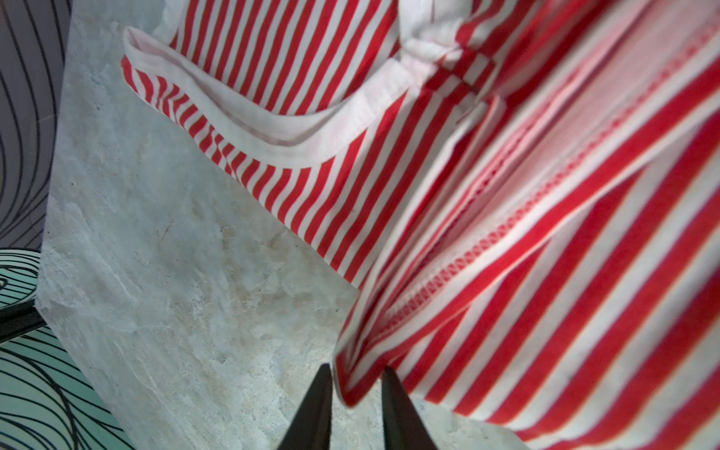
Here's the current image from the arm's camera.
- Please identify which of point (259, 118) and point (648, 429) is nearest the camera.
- point (648, 429)
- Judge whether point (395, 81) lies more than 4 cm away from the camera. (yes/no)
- yes
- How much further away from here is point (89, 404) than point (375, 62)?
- roughly 23.5 cm
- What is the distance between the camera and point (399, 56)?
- roughly 9.8 cm
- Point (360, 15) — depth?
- roughly 10.7 cm
